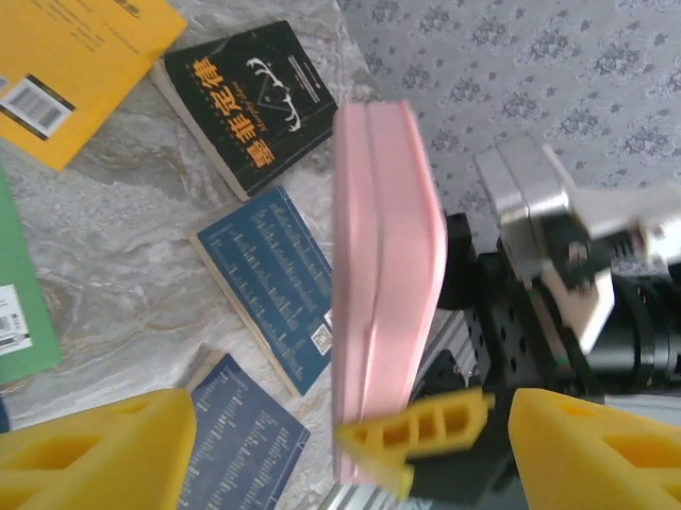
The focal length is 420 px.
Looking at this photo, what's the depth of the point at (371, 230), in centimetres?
10.7 cm.
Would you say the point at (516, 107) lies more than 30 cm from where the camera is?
Yes.
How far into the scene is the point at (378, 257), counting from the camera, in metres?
0.109 m.
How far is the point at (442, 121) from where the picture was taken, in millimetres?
703 mm.
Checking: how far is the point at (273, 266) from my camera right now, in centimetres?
42.7 cm.
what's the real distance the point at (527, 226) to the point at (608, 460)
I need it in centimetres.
8.4 cm.
